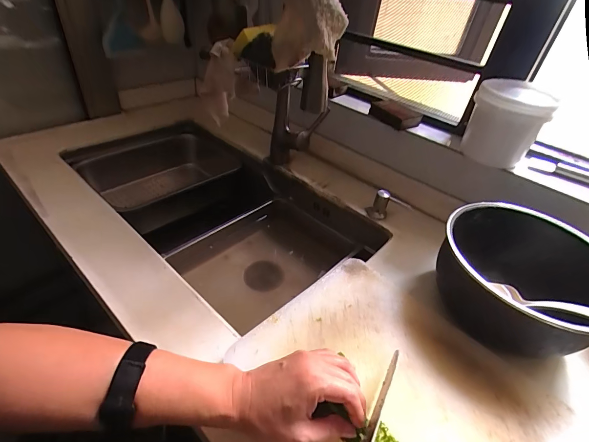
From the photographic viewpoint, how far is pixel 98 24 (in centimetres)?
79.3

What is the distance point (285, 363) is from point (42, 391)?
8.12 inches

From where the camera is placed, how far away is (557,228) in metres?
0.517

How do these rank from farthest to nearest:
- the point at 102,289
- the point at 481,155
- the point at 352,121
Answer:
the point at 352,121, the point at 481,155, the point at 102,289

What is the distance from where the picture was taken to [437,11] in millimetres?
948

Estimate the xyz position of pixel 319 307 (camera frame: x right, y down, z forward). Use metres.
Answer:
(0.035, 0.123, 0.460)

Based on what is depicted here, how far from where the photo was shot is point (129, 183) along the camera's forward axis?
871 millimetres

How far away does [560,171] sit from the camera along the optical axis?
1.988 ft

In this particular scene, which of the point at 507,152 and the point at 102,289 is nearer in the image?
the point at 102,289

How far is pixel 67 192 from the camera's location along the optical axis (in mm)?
630

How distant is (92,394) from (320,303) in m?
0.283

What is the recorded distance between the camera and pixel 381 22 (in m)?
0.956

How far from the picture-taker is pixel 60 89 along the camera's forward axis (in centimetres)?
94.3

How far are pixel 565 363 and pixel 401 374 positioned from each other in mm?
244

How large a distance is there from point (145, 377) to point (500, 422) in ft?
1.265

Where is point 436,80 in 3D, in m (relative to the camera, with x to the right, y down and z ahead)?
(0.510, -0.503, 1.169)

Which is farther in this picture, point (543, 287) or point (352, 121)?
point (352, 121)

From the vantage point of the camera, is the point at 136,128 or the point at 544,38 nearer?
the point at 544,38

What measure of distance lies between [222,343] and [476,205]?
1.460 ft

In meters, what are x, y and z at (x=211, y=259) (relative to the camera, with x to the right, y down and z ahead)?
(-0.179, 0.084, 0.705)

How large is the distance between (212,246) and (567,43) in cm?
76.7

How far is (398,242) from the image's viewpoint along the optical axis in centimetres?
65.6

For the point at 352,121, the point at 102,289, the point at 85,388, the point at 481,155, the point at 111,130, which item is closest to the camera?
the point at 85,388
